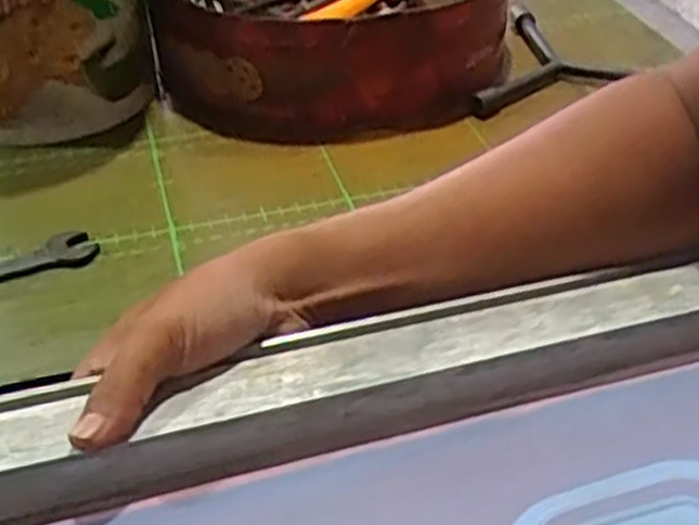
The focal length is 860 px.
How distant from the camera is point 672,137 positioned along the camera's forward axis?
15.27 inches

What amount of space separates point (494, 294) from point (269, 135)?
22.8 centimetres

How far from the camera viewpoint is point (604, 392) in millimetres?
378

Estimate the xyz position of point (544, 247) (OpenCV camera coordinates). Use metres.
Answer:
(0.092, -0.007, 0.399)

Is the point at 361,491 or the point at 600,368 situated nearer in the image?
the point at 361,491

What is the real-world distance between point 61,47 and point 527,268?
31.0cm

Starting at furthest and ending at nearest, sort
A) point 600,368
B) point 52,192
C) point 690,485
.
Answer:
point 52,192, point 600,368, point 690,485

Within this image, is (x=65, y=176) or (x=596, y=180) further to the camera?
(x=65, y=176)

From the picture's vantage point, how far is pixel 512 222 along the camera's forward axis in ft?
1.31

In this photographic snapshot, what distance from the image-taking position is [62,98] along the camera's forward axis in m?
0.54

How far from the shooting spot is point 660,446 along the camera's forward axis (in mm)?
355

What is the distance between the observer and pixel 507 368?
368 millimetres

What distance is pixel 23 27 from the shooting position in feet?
1.66

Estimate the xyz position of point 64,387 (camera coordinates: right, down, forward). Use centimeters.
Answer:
(-11.5, 5.1, 35.5)

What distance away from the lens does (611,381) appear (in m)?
0.38

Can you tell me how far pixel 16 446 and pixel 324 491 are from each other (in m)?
0.12

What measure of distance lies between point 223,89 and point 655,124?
11.18 inches

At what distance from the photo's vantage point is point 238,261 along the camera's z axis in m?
0.38

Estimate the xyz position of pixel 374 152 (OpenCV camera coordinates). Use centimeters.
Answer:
(1.6, -6.9, 54.7)

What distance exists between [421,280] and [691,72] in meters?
0.15

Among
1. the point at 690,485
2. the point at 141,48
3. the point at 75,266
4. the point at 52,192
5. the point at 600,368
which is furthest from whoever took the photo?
the point at 141,48
